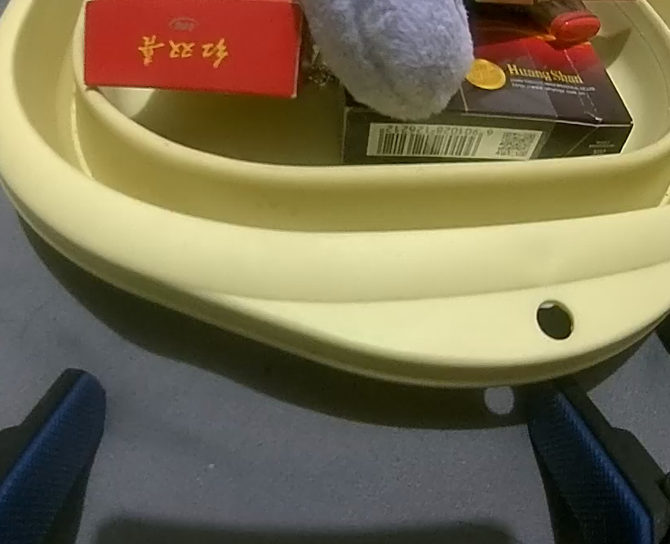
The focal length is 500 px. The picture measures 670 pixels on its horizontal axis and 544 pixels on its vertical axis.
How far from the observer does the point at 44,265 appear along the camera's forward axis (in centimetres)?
12.0

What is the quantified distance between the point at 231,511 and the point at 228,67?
0.097 m

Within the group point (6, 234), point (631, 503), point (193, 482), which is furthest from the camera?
point (6, 234)

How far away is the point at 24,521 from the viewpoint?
6.8cm

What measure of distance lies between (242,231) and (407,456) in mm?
63

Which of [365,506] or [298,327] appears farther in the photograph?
[365,506]

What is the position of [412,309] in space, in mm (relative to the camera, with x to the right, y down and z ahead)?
(12, 6, 78)

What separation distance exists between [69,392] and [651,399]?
0.143 metres

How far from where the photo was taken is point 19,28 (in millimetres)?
101

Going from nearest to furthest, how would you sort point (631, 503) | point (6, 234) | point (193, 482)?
point (631, 503), point (193, 482), point (6, 234)

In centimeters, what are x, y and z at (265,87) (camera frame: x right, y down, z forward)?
(-1.5, -4.0, 10.1)

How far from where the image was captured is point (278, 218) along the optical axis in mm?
97

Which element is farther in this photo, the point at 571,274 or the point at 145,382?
the point at 145,382

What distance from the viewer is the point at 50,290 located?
4.61 inches

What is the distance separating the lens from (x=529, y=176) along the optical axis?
0.304 feet

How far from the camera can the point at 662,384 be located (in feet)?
0.372

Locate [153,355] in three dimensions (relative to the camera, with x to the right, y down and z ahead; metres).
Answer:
(-0.043, 0.021, 0.112)

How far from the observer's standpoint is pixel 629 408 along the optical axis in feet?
0.362

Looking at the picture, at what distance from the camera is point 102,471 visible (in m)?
0.098

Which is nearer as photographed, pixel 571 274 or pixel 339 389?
pixel 571 274

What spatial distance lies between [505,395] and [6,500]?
10.9cm

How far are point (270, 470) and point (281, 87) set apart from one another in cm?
8.3

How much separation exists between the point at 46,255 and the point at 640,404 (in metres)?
0.167
